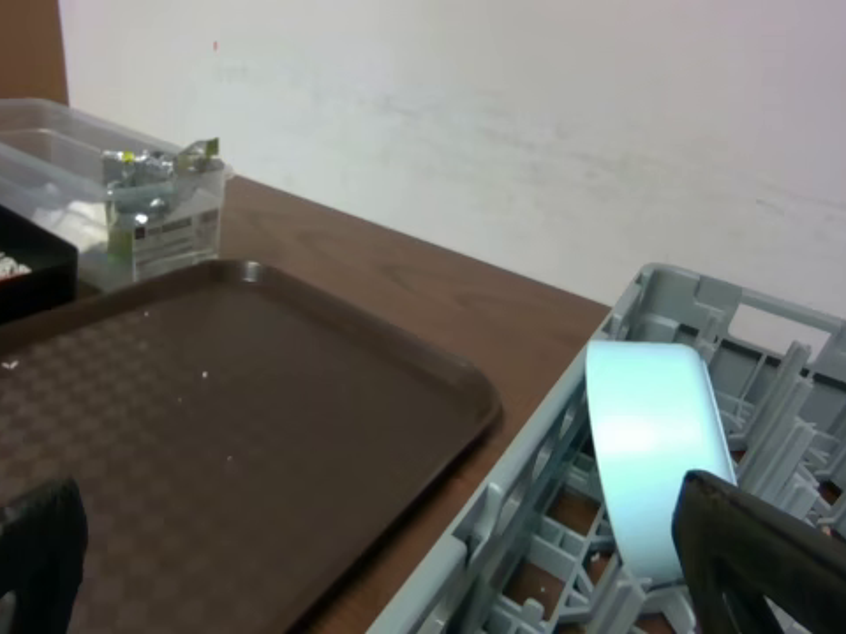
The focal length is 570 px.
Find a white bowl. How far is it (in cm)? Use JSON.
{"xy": [654, 411], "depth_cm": 23.5}
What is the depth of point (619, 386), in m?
0.25
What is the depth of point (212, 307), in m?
0.48
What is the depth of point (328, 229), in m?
0.69
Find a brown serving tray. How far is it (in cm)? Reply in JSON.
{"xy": [254, 420], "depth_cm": 36.9}
